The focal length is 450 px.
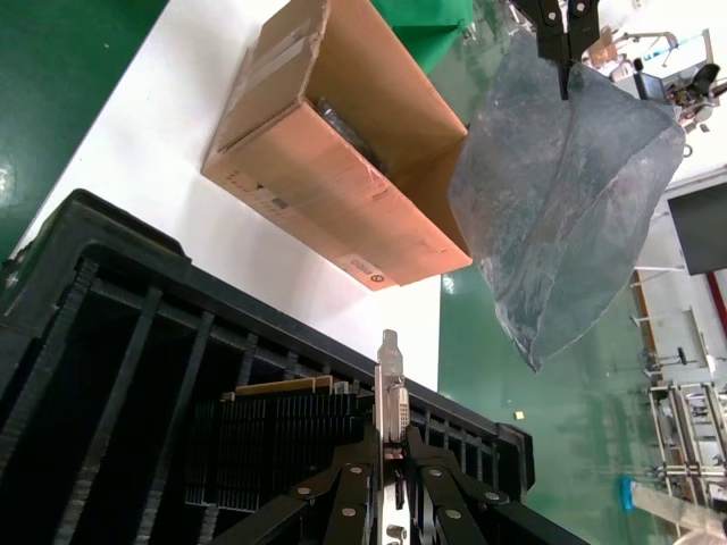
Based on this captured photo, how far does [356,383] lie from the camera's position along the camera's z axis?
39.7 centimetres

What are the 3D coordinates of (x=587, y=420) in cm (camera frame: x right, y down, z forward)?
(187.5, 123.0, 373.1)

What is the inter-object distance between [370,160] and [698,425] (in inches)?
247.52

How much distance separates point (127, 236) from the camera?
247mm

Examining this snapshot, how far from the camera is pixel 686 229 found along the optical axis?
6241mm

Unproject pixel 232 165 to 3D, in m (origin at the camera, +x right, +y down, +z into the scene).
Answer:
(-0.142, -0.117, 0.473)

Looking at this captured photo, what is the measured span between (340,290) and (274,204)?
0.529ft

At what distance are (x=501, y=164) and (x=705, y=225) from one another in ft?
24.414

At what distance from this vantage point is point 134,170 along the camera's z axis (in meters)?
0.433

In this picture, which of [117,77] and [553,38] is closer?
[553,38]

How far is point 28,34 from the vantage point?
41.93 inches

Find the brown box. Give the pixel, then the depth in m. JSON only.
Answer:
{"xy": [341, 193], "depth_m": 0.492}

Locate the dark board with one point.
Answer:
(267,438)

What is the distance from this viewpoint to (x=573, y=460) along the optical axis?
3.248 m

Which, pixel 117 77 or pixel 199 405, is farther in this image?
pixel 117 77

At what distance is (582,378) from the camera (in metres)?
3.882

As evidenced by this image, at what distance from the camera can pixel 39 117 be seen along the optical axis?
3.395 ft

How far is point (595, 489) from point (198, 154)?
13.288 feet

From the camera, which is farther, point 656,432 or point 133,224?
point 656,432
